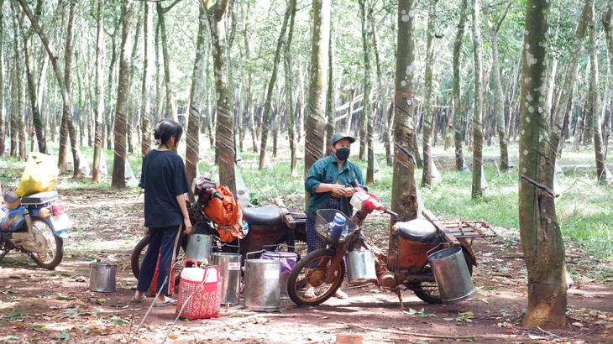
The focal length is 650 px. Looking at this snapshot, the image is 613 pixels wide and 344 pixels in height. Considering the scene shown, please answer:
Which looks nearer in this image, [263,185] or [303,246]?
[303,246]

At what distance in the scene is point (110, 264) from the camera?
6.60 m

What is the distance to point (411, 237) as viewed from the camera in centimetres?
632

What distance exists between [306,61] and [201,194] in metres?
27.1

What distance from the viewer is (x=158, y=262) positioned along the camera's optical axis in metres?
6.21

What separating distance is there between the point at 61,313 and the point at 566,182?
14.8 metres

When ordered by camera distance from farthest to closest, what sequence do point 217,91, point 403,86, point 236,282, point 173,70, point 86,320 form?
point 173,70
point 217,91
point 403,86
point 236,282
point 86,320

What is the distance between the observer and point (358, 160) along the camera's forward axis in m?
27.5

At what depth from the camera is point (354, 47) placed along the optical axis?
31.0 metres

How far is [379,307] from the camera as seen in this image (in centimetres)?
645

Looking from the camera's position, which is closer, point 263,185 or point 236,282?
point 236,282

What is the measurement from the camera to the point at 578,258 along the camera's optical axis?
8.74m

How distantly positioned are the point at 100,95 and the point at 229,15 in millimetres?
8665

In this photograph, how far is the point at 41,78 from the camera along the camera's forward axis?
25.2m

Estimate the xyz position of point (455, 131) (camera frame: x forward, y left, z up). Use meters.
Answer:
(20.94, -4.83, 1.32)

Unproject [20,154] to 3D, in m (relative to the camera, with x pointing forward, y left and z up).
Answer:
(24.88, 11.00, 0.66)

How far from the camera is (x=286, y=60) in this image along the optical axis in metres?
23.6

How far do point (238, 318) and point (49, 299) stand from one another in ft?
6.28

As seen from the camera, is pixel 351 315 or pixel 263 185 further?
pixel 263 185

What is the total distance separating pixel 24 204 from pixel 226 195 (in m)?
2.73

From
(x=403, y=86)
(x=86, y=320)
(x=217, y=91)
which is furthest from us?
(x=217, y=91)

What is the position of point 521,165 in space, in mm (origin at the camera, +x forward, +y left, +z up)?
(5602, -1858, 55)

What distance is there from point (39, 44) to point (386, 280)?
30474mm
